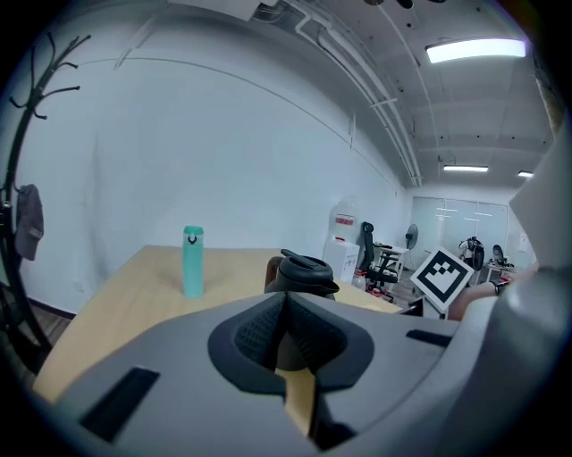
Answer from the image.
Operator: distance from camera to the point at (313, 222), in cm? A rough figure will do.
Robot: Looks like 148 cm.
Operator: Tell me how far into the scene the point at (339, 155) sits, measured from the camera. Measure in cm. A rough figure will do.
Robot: I'd estimate 165 cm.
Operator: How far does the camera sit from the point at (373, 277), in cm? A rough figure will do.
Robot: Its depth is about 189 cm.
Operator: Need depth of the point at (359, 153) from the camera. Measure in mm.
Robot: Looks like 1966 mm.
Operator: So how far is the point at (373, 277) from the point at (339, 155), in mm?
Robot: My estimate is 1901 mm.
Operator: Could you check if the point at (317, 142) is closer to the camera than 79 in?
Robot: yes
